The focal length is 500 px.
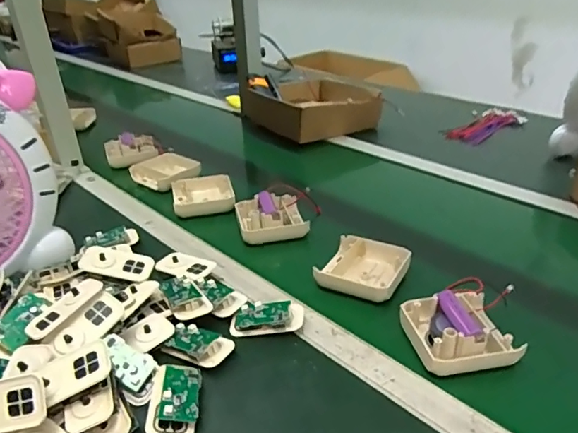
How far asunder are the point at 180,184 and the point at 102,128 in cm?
50.7

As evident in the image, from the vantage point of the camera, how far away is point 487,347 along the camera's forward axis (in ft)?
1.49

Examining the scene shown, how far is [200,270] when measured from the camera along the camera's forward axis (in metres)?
0.58

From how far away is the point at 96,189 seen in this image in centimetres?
85.2

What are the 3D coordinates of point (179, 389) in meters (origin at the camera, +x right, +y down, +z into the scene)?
(-0.096, 0.151, 0.421)

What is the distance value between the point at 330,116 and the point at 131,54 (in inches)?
38.22

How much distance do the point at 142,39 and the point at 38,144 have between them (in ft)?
4.07

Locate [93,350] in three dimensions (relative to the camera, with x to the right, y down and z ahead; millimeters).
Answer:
(-161, 109, 398)

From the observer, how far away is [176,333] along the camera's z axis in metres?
0.48

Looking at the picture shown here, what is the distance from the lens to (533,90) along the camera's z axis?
2179 mm

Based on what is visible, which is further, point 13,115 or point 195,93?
point 195,93

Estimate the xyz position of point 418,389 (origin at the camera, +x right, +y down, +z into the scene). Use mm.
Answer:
(117, 155, 437)

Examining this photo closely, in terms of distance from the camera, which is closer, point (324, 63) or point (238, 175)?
point (238, 175)

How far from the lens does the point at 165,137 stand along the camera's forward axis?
1.08 m

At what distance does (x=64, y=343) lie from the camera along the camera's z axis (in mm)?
432

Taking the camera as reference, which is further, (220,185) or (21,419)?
(220,185)

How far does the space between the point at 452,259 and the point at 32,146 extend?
1.737 ft

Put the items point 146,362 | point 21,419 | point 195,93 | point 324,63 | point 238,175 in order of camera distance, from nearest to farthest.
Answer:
point 21,419 < point 146,362 < point 238,175 < point 195,93 < point 324,63

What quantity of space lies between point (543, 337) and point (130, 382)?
1.604ft

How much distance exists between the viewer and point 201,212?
0.74 meters

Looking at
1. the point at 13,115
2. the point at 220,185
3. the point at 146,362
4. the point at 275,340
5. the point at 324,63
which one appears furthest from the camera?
the point at 324,63

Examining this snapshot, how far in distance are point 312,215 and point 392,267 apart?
19.6 cm

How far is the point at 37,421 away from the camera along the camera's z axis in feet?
1.18
